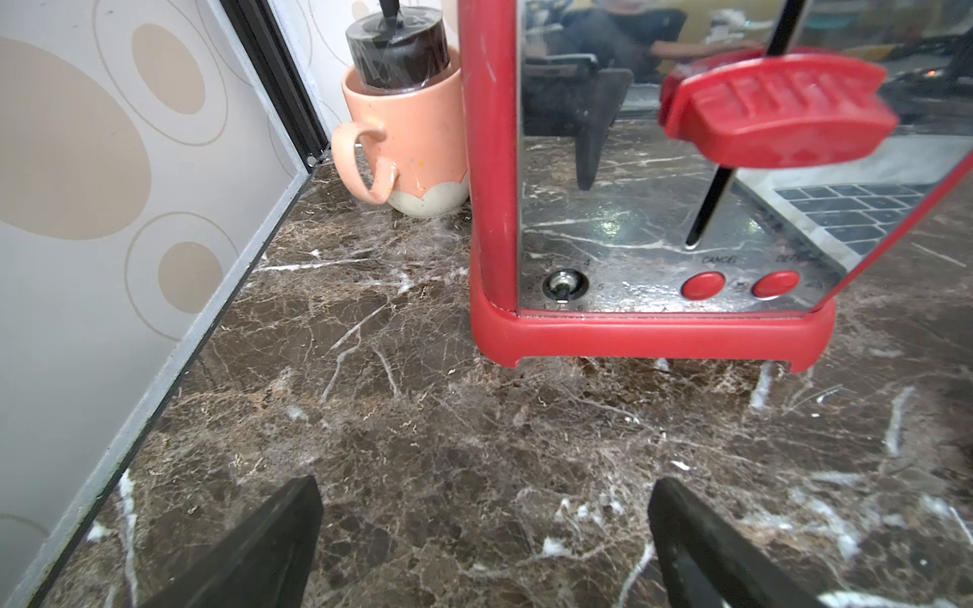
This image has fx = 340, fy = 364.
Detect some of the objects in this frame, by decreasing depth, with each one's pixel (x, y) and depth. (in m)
- pink mug: [413, 142]; 0.232 m
- black cylindrical object: [408, 51]; 0.207 m
- red toaster: [646, 180]; 0.107 m

